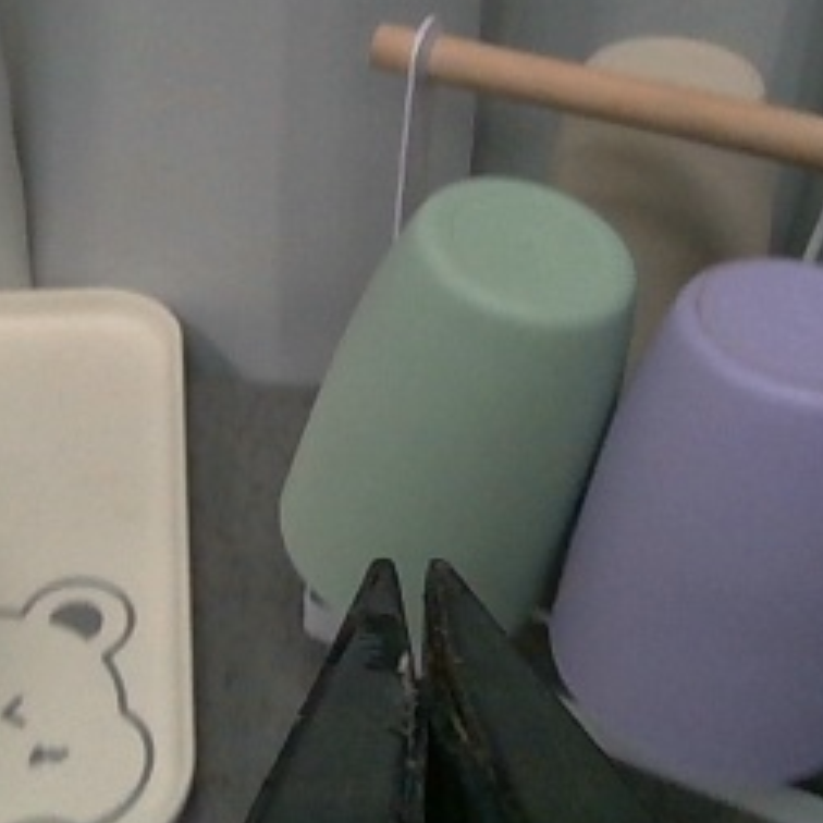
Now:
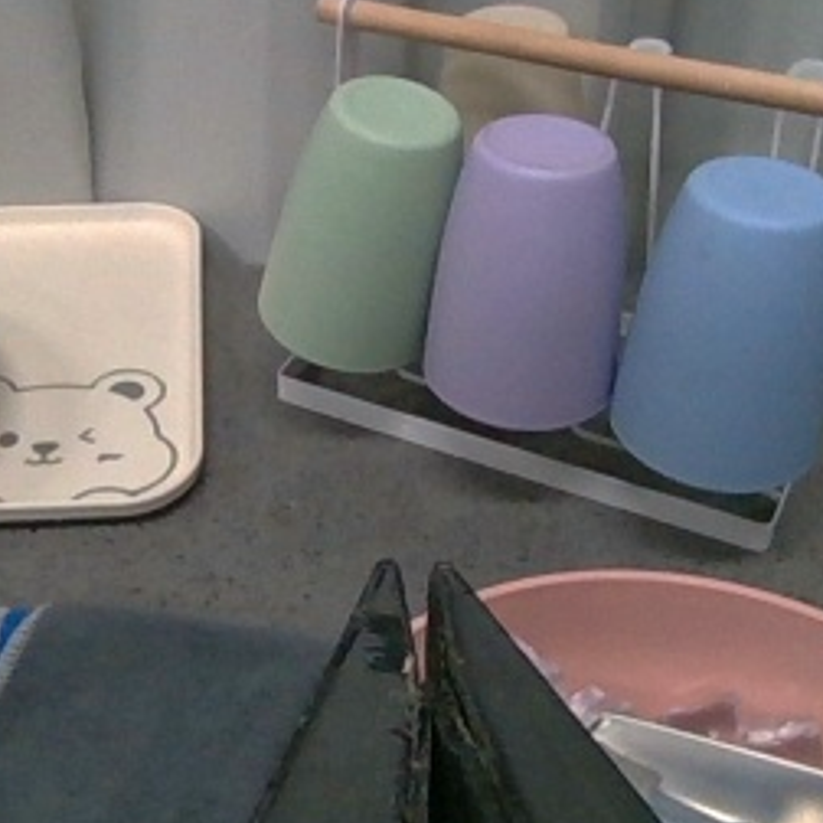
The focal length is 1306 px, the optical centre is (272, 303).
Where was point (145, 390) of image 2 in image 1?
[104, 619]
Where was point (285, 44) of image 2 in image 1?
[311, 82]
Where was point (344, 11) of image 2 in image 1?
[419, 55]
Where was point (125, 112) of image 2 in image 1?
[75, 169]
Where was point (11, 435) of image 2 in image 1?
out of view
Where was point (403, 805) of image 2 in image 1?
on the gripper
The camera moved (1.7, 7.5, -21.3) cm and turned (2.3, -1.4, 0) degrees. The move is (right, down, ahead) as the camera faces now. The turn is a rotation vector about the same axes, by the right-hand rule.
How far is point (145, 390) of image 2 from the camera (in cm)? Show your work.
In image 1: (104, 619)
Lens distortion: small
With the camera's turn undone = (104, 619) rotated by (-2.3, 1.4, 0) degrees = (135, 674)
Disparity in y = 674 - 390 = 284 px
Pixels from centre = 674 - 303 = 371 px
Depth = (focal length × move down - pixels from centre × move ahead) / disparity = (1306 × 7.5 - 371 × (-21.3)) / 284 = (9795 - (-7902.3)) / 284 = 17697.3 / 284 = 62.3 cm
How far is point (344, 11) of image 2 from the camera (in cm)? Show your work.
In image 1: (419, 55)
Lens distortion: small
With the camera's turn undone = (419, 55) rotated by (-2.3, 1.4, 0) degrees = (450, 108)
Disparity in x = 450 - 344 = 106 px
Pixels from centre = 450 - 272 = 178 px
Depth = (focal length × move right - pixels from centre × move ahead) / disparity = (1306 × 1.7 - 178 × (-21.3)) / 106 = (2220.2 - (-3791.4)) / 106 = 6011.6 / 106 = 56.7 cm
